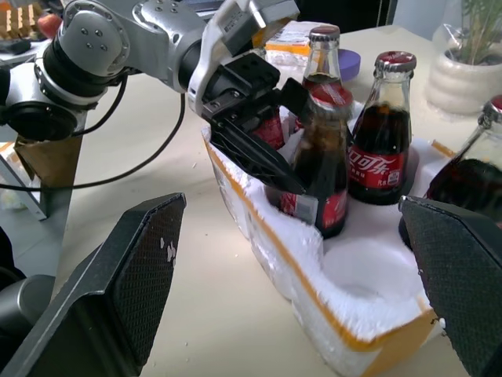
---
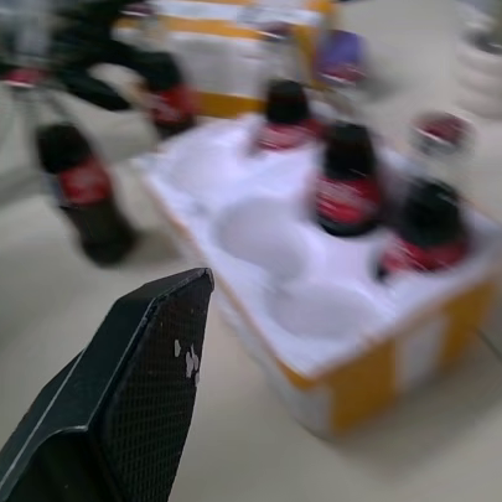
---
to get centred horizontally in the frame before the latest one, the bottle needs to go left.
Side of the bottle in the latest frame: left.
